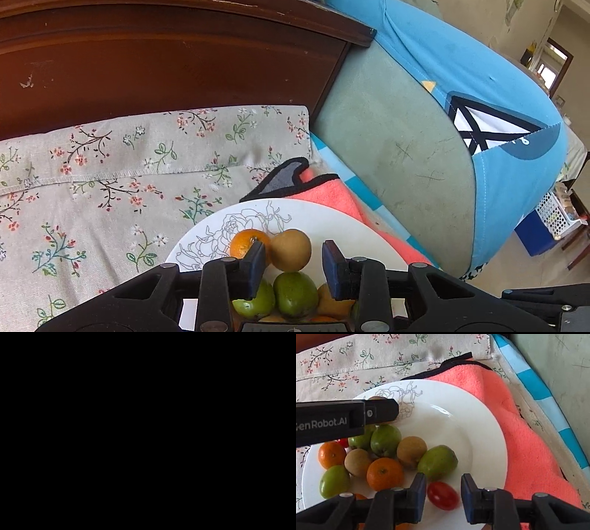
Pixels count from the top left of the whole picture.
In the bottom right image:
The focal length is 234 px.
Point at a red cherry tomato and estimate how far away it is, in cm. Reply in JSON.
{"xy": [443, 495], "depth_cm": 16.7}
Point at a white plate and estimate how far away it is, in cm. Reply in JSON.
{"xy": [476, 432], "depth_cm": 21.7}
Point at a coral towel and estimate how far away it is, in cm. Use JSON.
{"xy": [520, 432], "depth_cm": 21.4}
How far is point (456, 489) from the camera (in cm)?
18.9
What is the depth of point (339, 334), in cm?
33.6
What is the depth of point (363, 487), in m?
0.20
